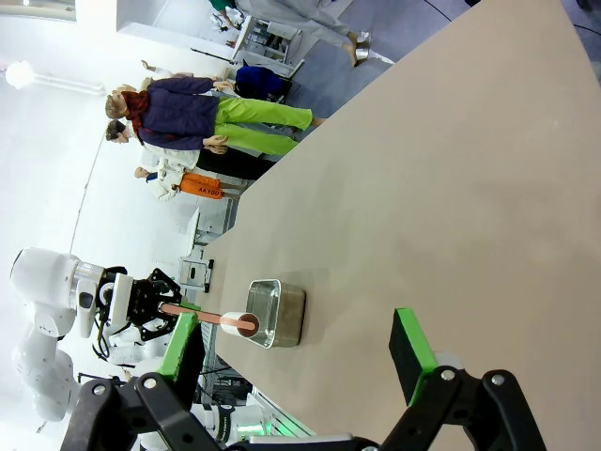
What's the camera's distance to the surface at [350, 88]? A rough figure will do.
Around 249 centimeters.
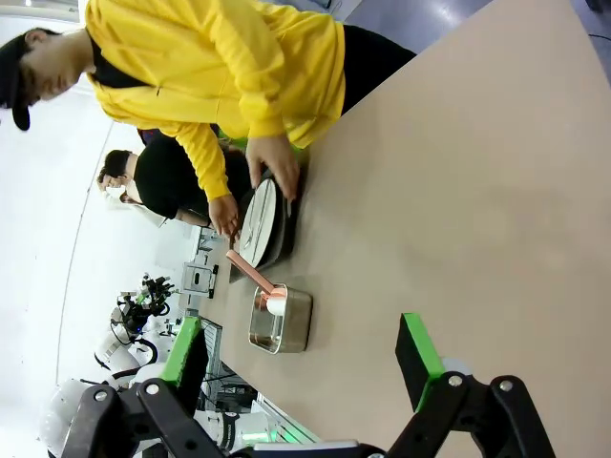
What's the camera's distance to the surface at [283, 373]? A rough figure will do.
Around 65 centimeters.
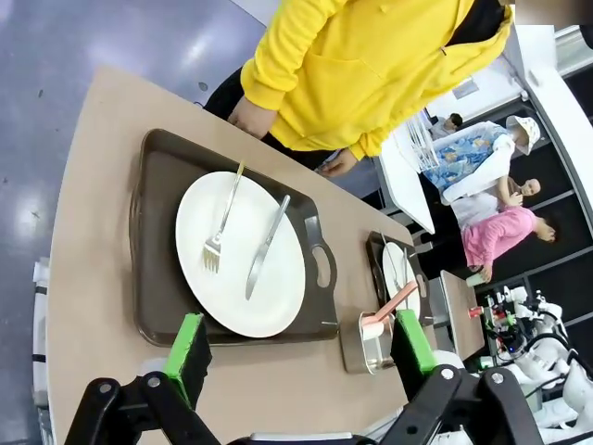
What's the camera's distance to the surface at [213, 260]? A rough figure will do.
Around 45 centimeters.
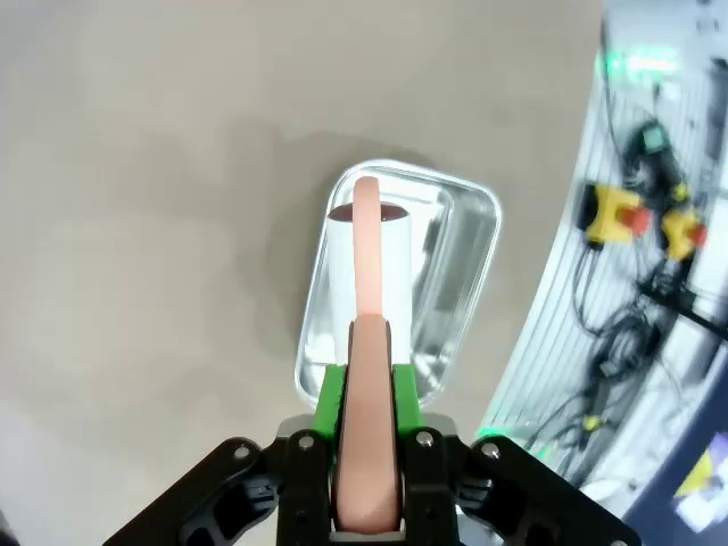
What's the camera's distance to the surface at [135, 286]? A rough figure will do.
Around 28 centimeters.
